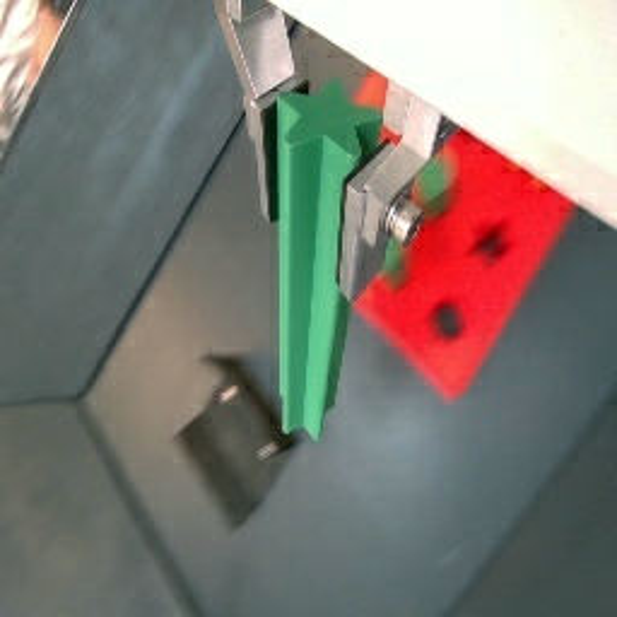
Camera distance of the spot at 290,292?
In camera coordinates, the spot at 290,292 has a depth of 159 mm.
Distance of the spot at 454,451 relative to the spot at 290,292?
The vector from the spot at 290,292 to the spot at 454,451 has a length of 322 mm.
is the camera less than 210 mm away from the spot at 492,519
No.
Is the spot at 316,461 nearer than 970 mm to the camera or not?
Yes.
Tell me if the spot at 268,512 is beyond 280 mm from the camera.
Yes.
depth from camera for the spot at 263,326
The distance from the camera to the spot at 263,326 is 493 mm.
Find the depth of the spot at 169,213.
Looking through the camera, the spot at 169,213 is about 537 mm away.
